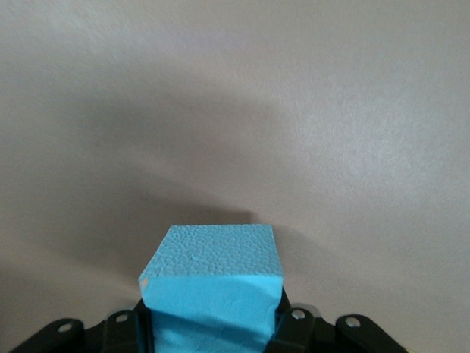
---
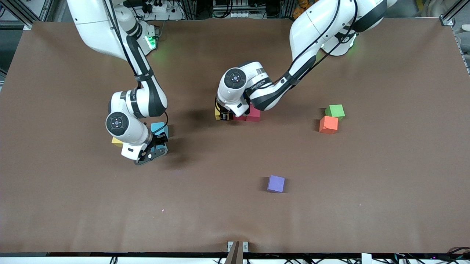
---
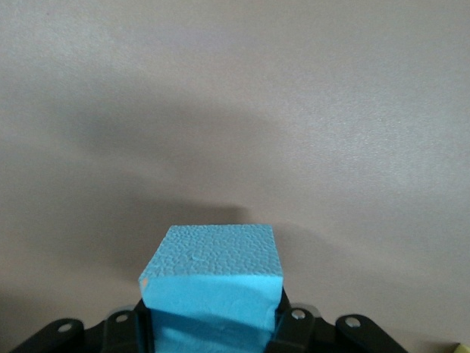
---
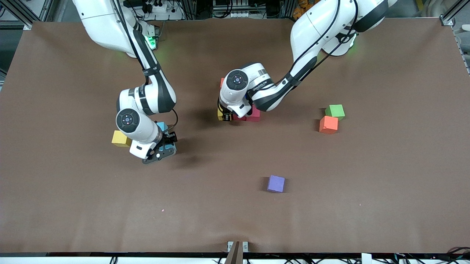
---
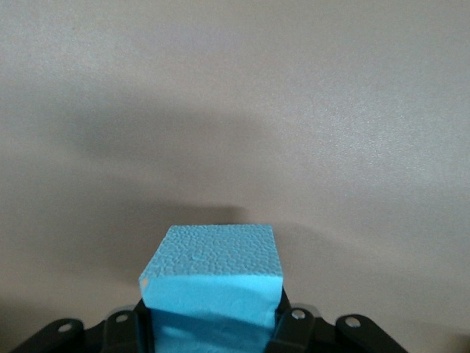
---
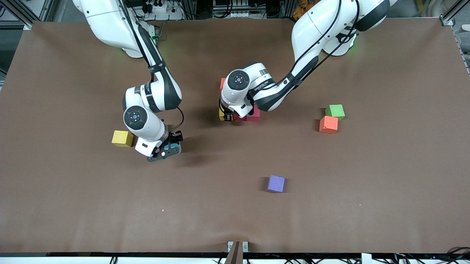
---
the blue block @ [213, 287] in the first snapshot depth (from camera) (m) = 0.119
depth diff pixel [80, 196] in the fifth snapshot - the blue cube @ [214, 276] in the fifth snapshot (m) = 0.095
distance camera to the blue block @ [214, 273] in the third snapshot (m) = 0.120
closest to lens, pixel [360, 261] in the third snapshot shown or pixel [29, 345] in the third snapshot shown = pixel [29, 345] in the third snapshot shown
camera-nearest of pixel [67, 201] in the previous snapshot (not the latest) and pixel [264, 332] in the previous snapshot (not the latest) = pixel [264, 332] in the previous snapshot (not the latest)
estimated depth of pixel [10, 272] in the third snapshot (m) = 0.224
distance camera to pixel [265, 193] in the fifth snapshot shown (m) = 0.207
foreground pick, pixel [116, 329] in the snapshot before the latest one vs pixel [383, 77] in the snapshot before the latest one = pixel [116, 329] in the snapshot before the latest one
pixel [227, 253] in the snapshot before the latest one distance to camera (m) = 0.137
